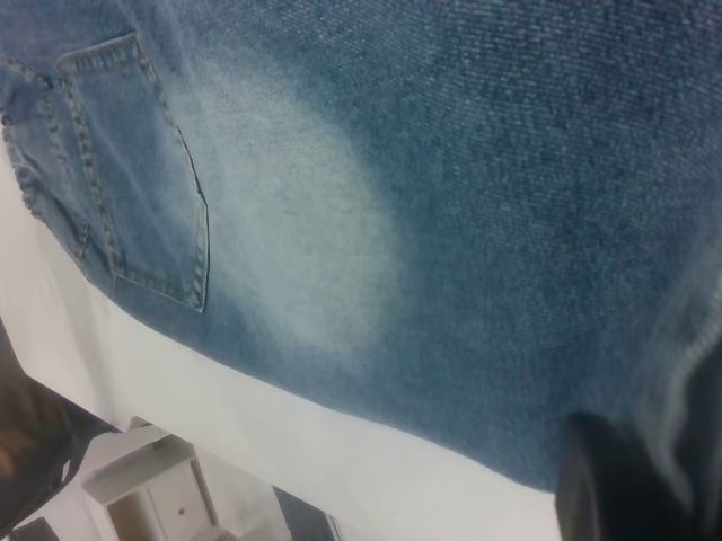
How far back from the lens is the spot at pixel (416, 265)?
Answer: I'd estimate 17.3 centimetres.
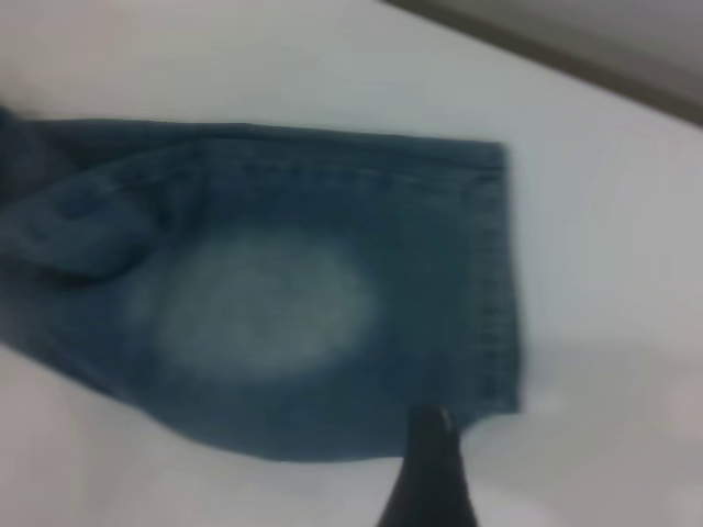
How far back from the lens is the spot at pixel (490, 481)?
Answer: I'd estimate 9.5 centimetres.
